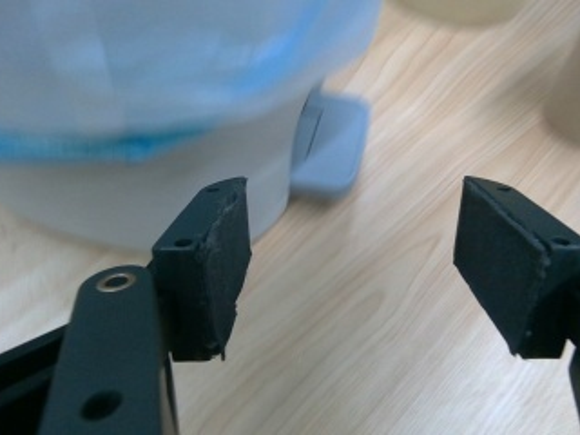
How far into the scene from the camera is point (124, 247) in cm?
21.2

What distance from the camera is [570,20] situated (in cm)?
33.0

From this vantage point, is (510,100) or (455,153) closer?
(455,153)

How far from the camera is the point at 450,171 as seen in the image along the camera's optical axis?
24.0 cm

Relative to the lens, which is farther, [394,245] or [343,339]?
[394,245]

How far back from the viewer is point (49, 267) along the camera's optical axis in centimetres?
21.2

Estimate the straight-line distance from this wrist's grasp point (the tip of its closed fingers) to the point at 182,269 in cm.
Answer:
5.3

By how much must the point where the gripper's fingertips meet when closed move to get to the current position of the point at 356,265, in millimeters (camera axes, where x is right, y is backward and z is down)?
(15, -99, 24)

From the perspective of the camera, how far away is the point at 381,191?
234 millimetres

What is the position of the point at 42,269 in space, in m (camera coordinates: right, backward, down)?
(-0.125, -0.212, 0.026)

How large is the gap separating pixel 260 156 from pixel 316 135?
5.6 cm

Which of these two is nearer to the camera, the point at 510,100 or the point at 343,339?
the point at 343,339

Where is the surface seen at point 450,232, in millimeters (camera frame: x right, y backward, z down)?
(92, -218, 9)

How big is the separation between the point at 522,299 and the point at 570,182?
210 millimetres

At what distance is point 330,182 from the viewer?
200 millimetres

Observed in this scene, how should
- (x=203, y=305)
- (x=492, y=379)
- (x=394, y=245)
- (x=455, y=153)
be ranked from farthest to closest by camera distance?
(x=455, y=153), (x=394, y=245), (x=492, y=379), (x=203, y=305)

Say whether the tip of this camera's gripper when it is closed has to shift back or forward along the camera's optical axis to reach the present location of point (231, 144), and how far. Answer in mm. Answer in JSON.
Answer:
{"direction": "forward", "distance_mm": 42}

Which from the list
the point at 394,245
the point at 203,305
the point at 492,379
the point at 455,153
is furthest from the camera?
the point at 455,153

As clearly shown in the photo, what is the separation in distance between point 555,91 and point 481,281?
0.229 meters

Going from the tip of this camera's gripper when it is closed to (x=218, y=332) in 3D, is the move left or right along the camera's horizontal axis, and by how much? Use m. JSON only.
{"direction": "left", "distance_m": 0.036}

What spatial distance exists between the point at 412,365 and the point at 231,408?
85 millimetres

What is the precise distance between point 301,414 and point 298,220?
0.326 feet

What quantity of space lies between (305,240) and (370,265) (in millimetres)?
38

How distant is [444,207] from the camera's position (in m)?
0.227

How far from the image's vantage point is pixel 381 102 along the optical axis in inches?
10.72

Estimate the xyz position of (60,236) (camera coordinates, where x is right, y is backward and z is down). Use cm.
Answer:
(-12.1, -22.1, 1.0)

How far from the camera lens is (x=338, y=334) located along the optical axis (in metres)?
0.190
